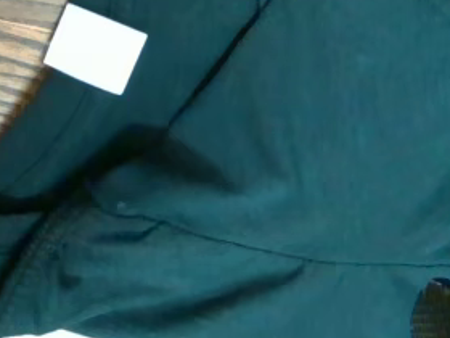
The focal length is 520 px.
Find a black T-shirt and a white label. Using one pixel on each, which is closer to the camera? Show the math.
Black T-shirt: at (391, 121), depth ≈ 23.5 cm
White label: at (95, 45), depth ≈ 21.2 cm
Depths: 21.2 < 23.5
Answer: white label
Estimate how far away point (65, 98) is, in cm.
21.8
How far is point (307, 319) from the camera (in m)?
0.256
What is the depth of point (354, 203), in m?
0.242
